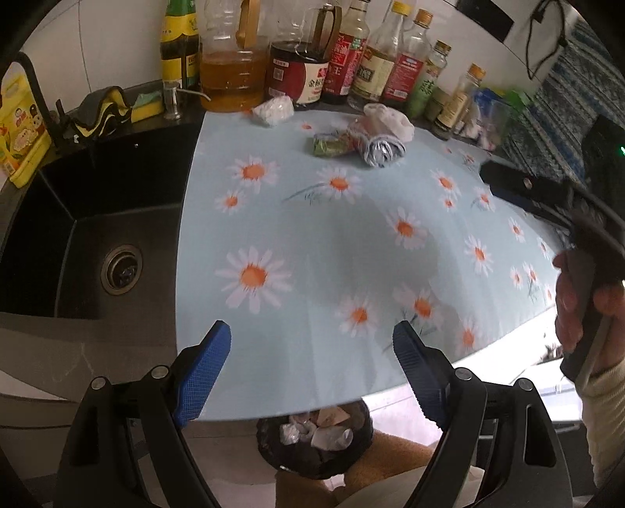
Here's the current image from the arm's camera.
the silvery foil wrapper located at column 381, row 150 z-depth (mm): 276
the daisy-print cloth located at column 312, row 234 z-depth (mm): 250
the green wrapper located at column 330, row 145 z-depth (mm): 293
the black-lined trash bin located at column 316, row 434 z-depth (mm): 472
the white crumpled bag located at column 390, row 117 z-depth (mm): 319
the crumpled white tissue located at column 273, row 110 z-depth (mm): 295
